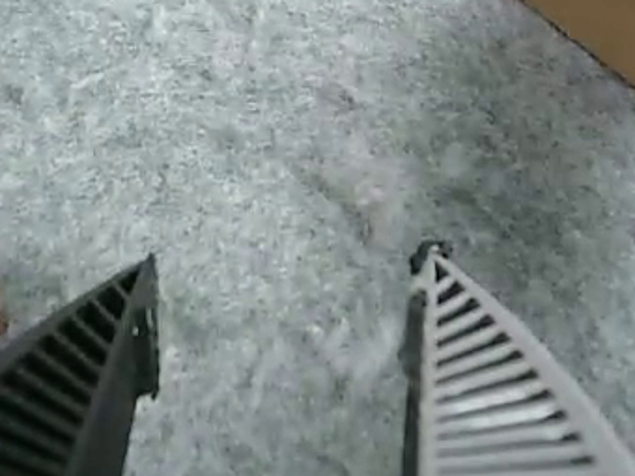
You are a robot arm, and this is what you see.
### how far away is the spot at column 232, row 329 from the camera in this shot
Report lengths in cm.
About 18.9cm.

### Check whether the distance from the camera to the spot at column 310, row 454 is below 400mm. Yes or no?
Yes.

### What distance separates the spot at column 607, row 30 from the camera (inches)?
Somewhere near 10.9in.

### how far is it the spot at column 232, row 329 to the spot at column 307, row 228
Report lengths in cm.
About 3.5cm apart.

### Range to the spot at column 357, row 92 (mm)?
238mm.

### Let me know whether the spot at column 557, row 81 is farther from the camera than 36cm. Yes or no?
No.

